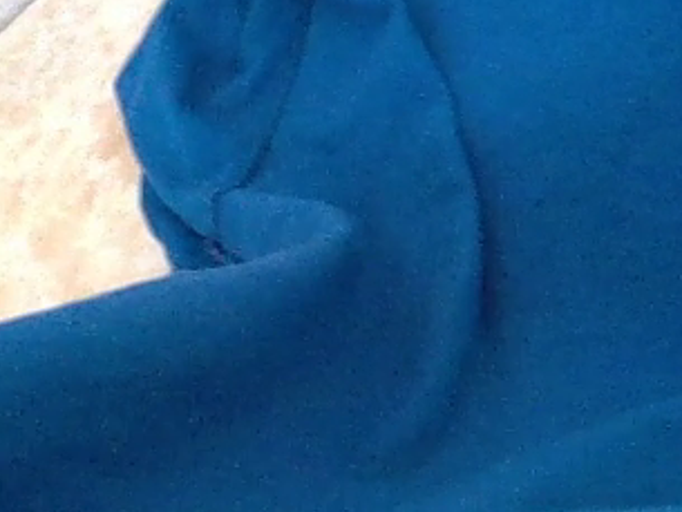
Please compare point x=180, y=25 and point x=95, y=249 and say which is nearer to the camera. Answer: That's point x=180, y=25.
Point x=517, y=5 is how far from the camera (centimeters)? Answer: Estimated at 33.0 centimetres.
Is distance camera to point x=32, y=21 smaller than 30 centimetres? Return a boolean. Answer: false
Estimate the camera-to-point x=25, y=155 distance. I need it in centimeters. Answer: 58.7 centimetres.
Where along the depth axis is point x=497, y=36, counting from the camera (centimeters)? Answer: Depth: 33.1 centimetres.
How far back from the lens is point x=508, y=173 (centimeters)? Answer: That's 30.5 centimetres.
